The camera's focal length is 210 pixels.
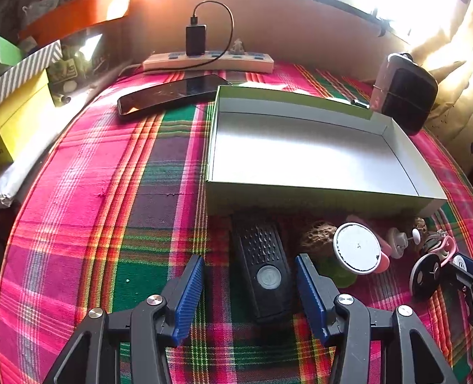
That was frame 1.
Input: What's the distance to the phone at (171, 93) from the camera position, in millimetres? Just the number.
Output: 249
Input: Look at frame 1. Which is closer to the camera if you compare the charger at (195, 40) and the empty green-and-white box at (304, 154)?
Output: empty green-and-white box
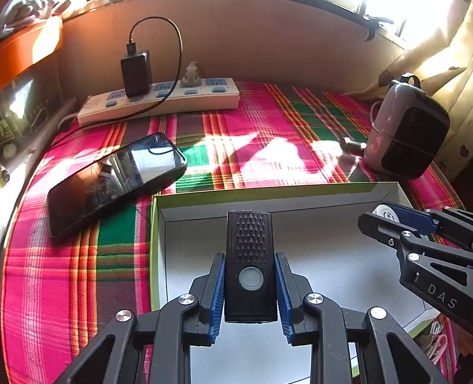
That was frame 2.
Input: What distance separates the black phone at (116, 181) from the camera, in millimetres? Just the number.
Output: 182
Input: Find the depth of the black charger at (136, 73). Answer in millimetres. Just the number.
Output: 240
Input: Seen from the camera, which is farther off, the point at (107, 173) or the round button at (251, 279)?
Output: point at (107, 173)
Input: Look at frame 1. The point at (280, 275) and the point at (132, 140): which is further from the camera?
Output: point at (132, 140)
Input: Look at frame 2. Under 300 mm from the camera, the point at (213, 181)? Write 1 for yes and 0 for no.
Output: 1
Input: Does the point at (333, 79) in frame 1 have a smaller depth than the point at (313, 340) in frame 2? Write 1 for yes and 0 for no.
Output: 0
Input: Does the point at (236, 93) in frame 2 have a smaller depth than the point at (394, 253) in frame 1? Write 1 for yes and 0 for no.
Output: 0
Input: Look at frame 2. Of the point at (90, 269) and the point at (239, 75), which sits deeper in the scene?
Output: point at (239, 75)
